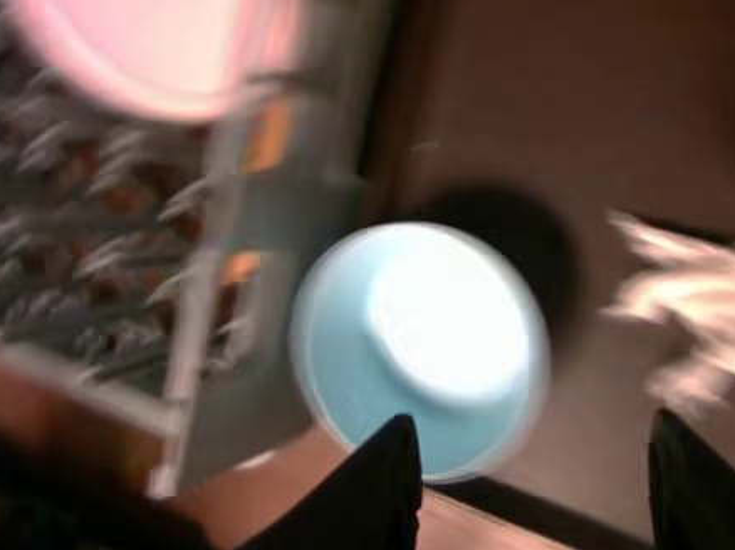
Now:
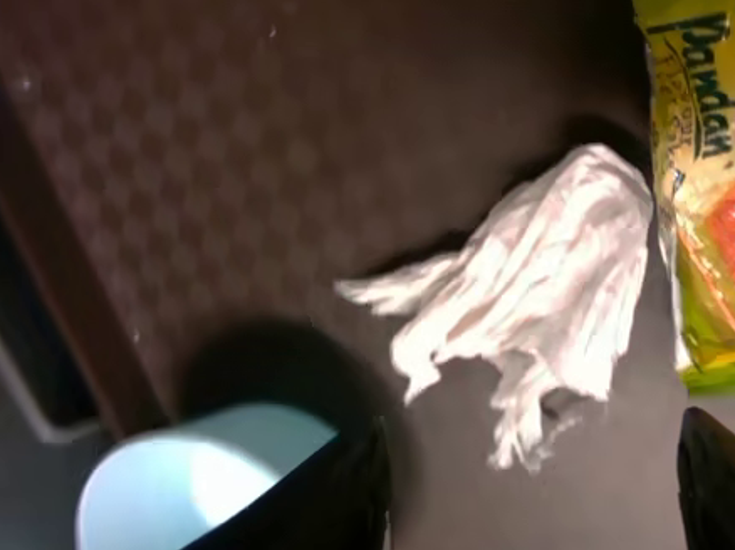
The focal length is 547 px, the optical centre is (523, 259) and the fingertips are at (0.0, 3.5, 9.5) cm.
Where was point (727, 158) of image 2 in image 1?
out of view
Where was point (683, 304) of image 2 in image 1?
out of view
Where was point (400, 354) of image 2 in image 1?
[642, 286]
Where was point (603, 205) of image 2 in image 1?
out of view
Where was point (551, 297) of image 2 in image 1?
out of view
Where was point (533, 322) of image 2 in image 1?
out of view
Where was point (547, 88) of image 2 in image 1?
out of view
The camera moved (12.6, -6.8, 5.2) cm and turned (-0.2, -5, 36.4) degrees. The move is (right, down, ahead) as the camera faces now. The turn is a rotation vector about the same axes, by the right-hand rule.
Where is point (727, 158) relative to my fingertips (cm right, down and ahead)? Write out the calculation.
In image 1: out of view, so can't triangulate
Estimated depth: about 15.8 cm
Right of the camera = (x - centre x) * depth / focal length = (727 - 523) * 15.8 / 547 = 5.9 cm
Down from the camera = (y - centre y) * depth / focal length = (158 - 259) * 15.8 / 547 = -2.9 cm
Offset = (right, down, depth) - fingertips = (5.9, -2.9, 15.8) - (0.0, 3.5, 9.5) = (5.9, -6.4, 6.3) cm
Would closing now pinch that exact spot? no
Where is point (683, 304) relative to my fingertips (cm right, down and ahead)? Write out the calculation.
In image 1: out of view, so can't triangulate
Estimated depth: about 17.1 cm
Right of the camera = (x - centre x) * depth / focal length = (683 - 523) * 17.1 / 547 = 5.0 cm
Down from the camera = (y - centre y) * depth / focal length = (304 - 259) * 17.1 / 547 = 1.4 cm
Offset = (right, down, depth) - fingertips = (5.0, 1.4, 17.1) - (0.0, 3.5, 9.5) = (5.0, -2.1, 7.6) cm
Would closing now pinch that exact spot? no
